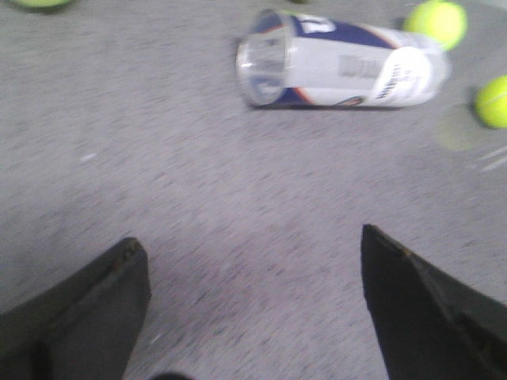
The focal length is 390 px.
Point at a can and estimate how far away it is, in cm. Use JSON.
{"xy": [298, 58], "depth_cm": 29.4}
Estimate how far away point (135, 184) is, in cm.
26.6
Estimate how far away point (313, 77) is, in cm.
30.9
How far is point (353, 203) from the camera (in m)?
0.352
